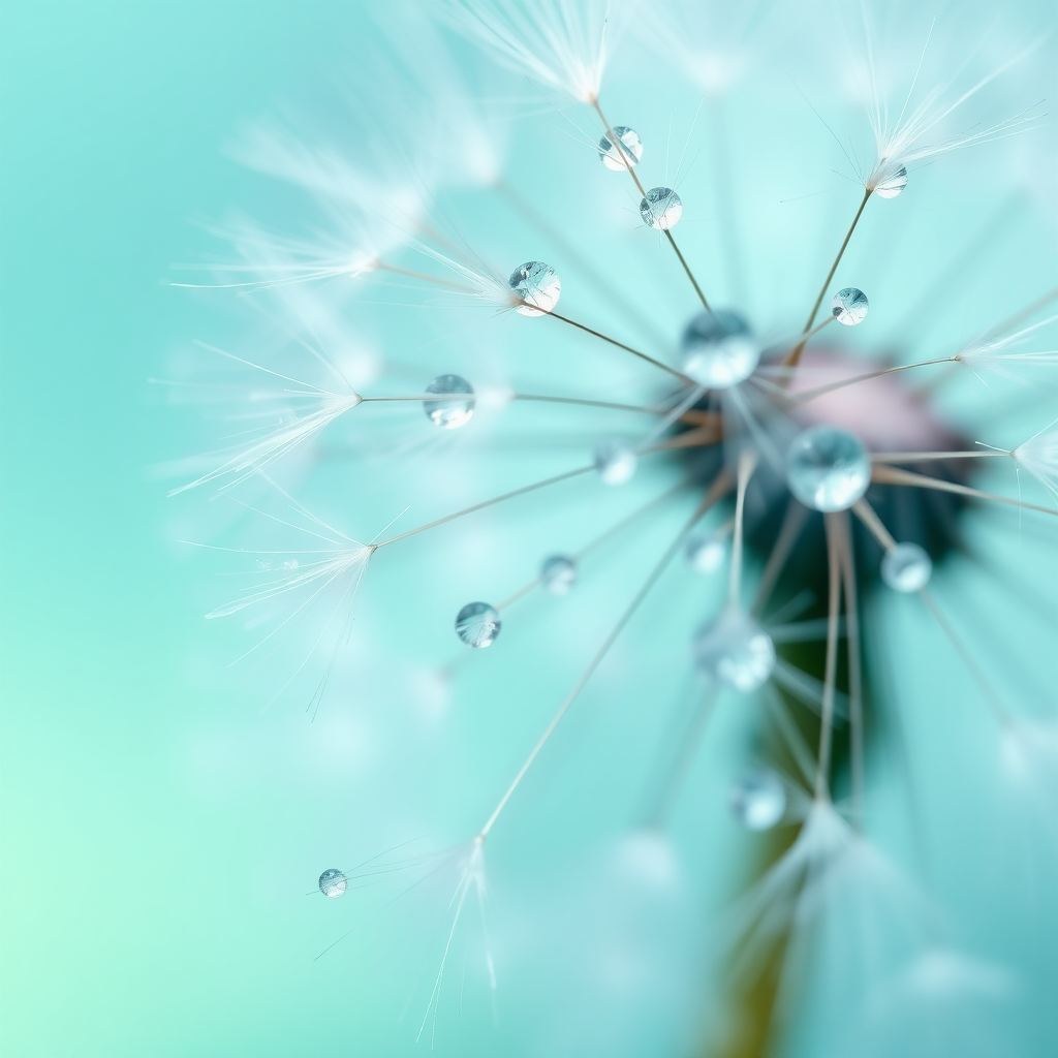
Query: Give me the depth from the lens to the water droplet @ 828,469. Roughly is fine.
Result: Roughly 3cm
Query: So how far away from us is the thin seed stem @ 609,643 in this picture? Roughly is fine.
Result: Roughly 4cm
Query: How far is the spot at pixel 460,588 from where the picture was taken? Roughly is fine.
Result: Roughly 5cm
